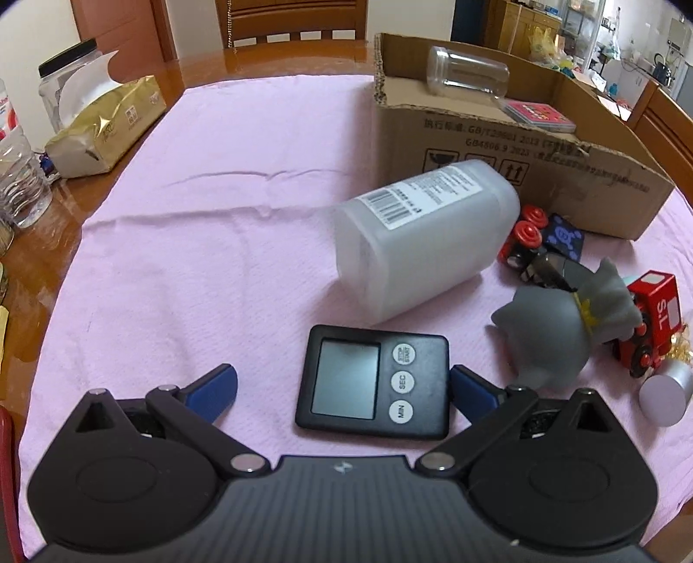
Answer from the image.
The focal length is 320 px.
Which is closest to the camera between the grey toy at (559, 329) and the pink cloth at (195, 243)?
grey toy
Tell me how far it is between the pink cloth at (195, 243) and the white bottle at (427, 238). (in centimetres) Just the number.
14.8
please estimate depth for the white bottle at (427, 238)
(in centimetres) Just the number.
12.5
How much farther from the viewer is the spot at pixel (181, 218) than the black timer at (375, 381)? (in centimetres) Just the number.
6.4
Please identify which of the spot at pixel (474, 345) and the spot at pixel (329, 454) is nearest the camera.
spot at pixel (329, 454)
Which one is farther, camera-wise: the spot at pixel (480, 247) or the spot at pixel (395, 222)?
spot at pixel (480, 247)
Estimate depth: the spot at pixel (220, 379). (in centimetres) Just the number.
12.4
